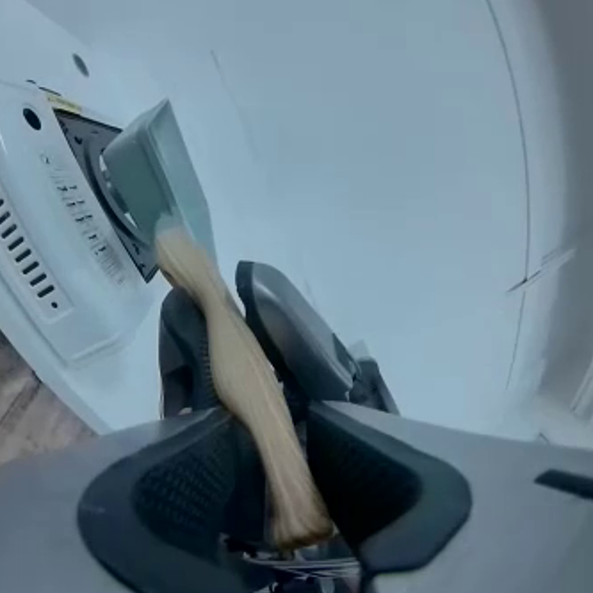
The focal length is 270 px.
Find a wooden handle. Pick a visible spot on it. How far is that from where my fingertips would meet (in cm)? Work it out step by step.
Where the fingertips would meet: pixel (285, 398), depth ~ 11.0 cm
Wooden handle: pixel (246, 383), depth ~ 10.0 cm
Ahead = object depth - fingertip depth = 10.0 - 11.0 = -1.0 cm
Right of the fingertips ~ -1.6 cm
Down from the fingertips ~ -1.1 cm
Straight-line distance = sqrt(ahead**2 + right**2 + down**2) = sqrt((-1.0)**2 + (-1.6)**2 + (-1.1)**2) = 2.2 cm
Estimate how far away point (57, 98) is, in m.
0.23
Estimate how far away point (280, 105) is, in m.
0.69
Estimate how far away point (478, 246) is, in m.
0.97
